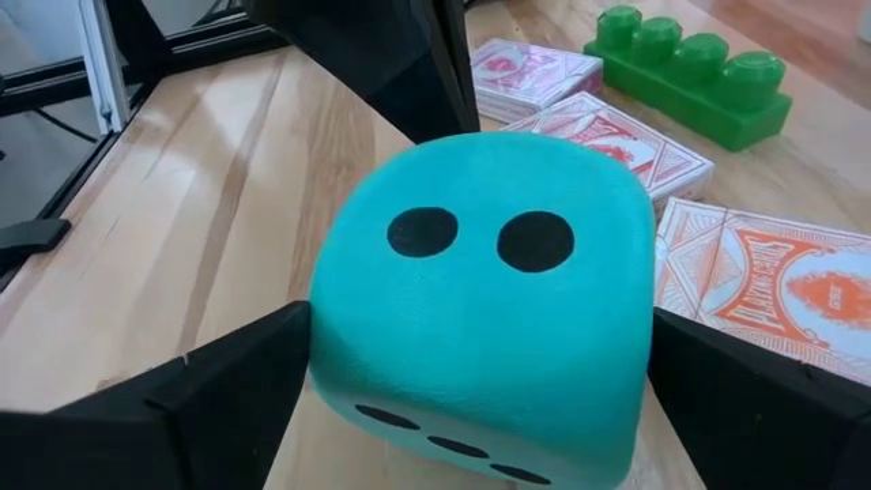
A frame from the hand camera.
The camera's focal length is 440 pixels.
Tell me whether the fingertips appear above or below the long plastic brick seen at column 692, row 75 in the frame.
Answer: below
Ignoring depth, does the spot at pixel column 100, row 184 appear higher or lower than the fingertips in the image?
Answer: higher
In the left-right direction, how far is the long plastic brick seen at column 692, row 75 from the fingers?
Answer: right 12.5 cm
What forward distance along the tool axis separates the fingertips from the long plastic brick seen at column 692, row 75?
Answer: 15.5 cm
